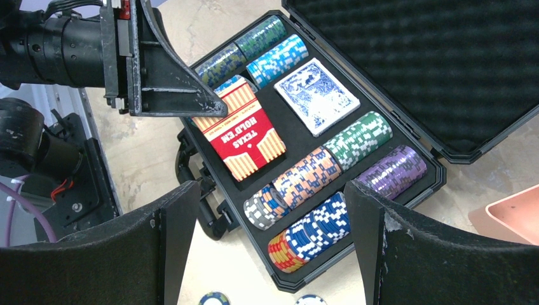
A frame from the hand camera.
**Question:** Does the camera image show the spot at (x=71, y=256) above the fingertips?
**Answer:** no

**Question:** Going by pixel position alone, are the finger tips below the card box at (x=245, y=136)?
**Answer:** yes

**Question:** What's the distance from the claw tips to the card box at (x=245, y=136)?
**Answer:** about 150 mm

